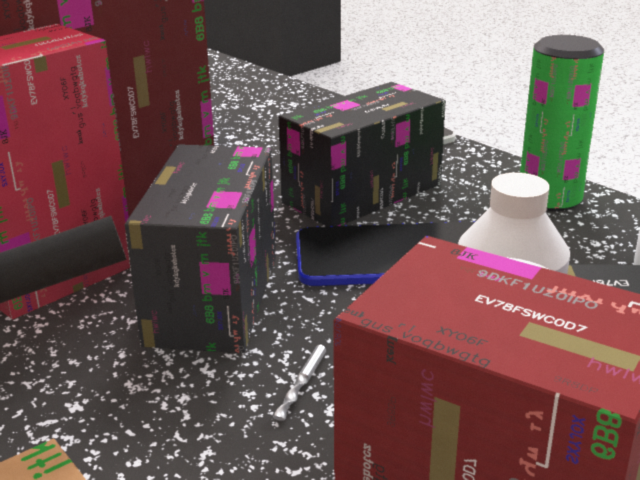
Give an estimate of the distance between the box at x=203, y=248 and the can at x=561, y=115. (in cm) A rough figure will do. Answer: 32cm.
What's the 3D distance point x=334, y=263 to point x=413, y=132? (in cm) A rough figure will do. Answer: 15cm.
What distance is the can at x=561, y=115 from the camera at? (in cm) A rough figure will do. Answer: 68cm.
